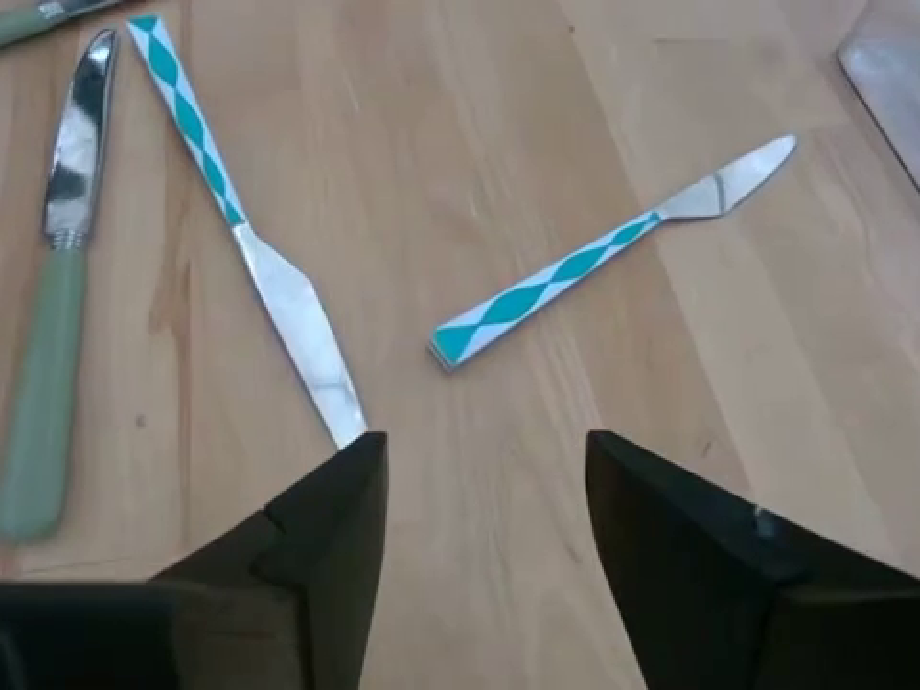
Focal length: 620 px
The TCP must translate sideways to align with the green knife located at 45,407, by 12.6 centimetres to the left.
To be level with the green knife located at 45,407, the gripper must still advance 7.3 centimetres.
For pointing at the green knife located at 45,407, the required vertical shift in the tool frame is down.
